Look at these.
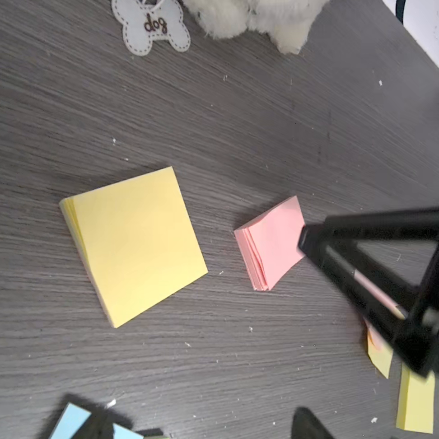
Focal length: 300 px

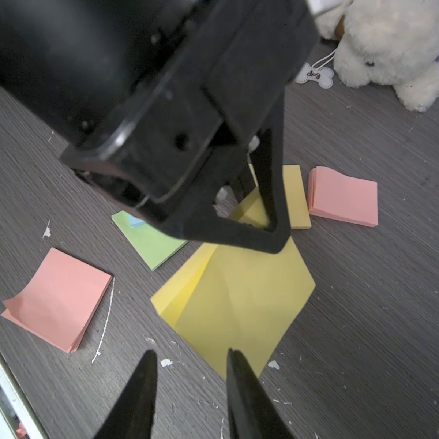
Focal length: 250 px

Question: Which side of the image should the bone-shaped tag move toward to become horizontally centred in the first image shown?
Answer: right

